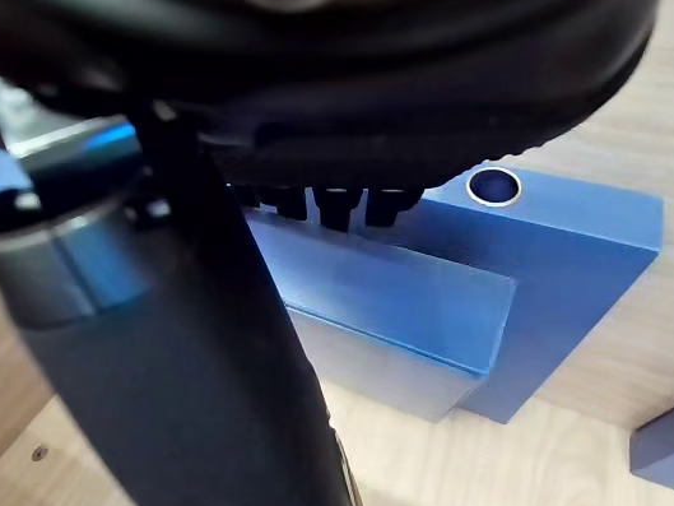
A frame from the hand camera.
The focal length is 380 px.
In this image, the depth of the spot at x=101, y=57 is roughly 1.7 inches.
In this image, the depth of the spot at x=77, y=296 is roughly 1.8 inches.
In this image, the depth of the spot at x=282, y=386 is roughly 2.5 inches.
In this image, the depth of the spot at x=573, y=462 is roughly 11.5 inches.
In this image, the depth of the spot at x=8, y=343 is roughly 12.1 inches.
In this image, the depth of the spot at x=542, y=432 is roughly 12.0 inches.
